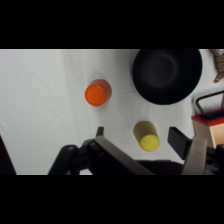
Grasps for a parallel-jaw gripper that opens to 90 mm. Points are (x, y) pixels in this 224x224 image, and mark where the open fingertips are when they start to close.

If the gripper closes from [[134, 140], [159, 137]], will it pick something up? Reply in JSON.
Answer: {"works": true}

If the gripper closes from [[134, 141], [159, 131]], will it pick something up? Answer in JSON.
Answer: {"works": true}

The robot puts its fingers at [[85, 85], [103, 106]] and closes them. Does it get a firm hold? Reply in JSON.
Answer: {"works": true}

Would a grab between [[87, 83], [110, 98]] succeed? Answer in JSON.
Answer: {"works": true}

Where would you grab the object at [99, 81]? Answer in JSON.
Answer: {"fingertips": [[89, 81], [108, 104]]}

